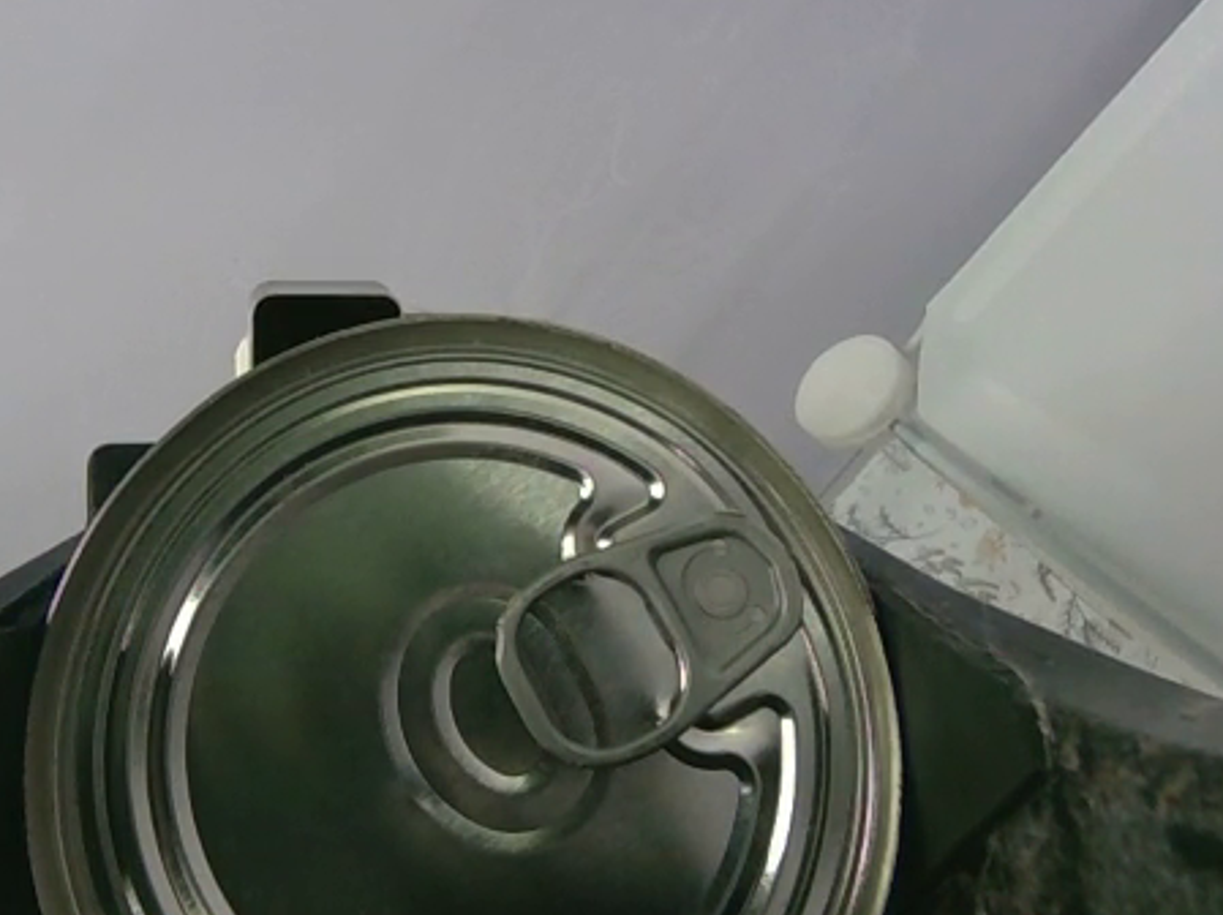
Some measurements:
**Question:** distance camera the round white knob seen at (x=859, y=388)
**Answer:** It's 31.2 centimeters away.

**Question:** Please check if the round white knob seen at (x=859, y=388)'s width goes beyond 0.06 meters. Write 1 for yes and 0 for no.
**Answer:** 0

